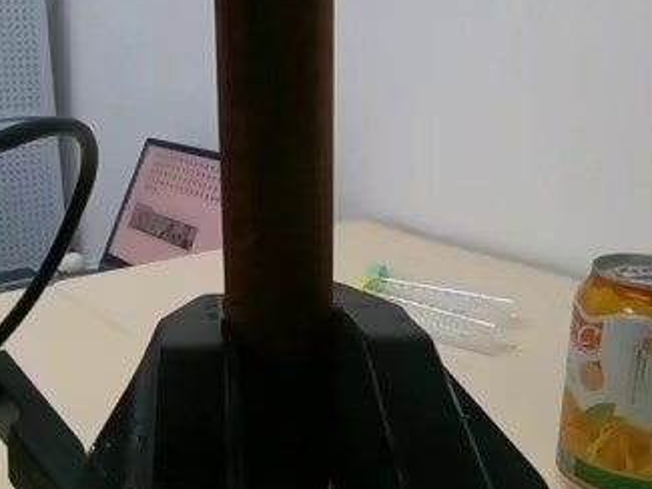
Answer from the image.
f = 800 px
The range from the camera to the rod at x=277, y=67 is 3.1 inches.
For the surface at x=432, y=295 versus the surface at x=5, y=419, closer to the camera is the surface at x=5, y=419.
The distance separating the surface at x=606, y=461 and the surface at x=396, y=237 is roughly 18.1 inches.
From the camera's viewpoint, the farther of the surface at x=319, y=283 and the surface at x=606, y=461 is the surface at x=606, y=461.
The range from the camera to the surface at x=370, y=449 is 2.8 inches.
